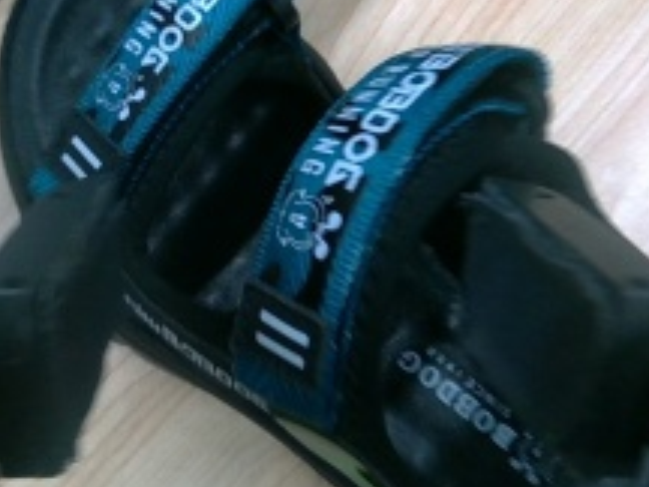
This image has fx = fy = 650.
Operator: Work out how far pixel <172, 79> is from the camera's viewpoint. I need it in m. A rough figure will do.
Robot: about 0.12 m
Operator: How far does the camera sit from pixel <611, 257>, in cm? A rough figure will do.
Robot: about 9 cm
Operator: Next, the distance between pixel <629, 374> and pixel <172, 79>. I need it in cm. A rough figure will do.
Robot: about 9 cm
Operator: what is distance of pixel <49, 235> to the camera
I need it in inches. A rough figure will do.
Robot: about 3 in
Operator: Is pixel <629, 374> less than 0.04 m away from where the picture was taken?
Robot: no
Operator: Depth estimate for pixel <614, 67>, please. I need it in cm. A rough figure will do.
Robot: about 19 cm
